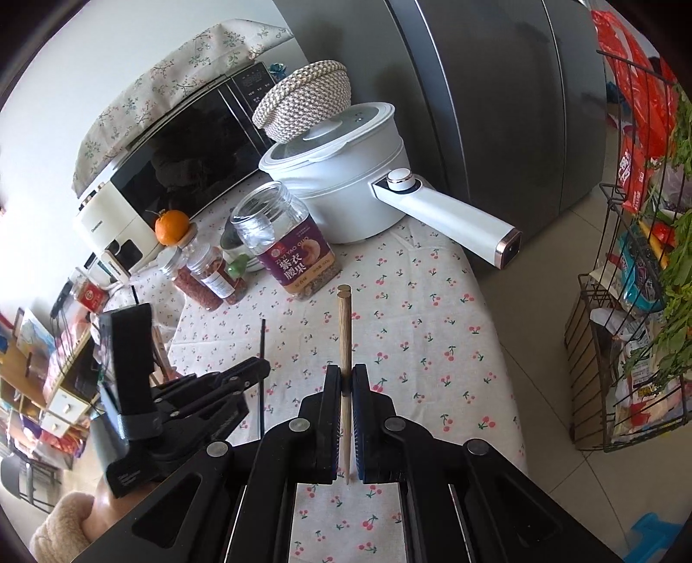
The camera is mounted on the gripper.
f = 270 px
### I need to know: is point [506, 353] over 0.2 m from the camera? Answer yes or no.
Yes.

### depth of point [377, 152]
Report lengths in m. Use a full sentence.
The range from the camera to point [377, 152] is 0.318 m.

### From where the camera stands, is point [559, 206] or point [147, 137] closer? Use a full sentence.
From the camera's viewpoint, the closer of point [559, 206] and point [147, 137] is point [147, 137].

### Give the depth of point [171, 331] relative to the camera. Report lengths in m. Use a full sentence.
The picture puts point [171, 331] at a depth of 0.719 m.

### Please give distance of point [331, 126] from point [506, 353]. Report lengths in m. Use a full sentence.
In the real scene, point [331, 126] and point [506, 353] are separated by 0.574 m, point to point.

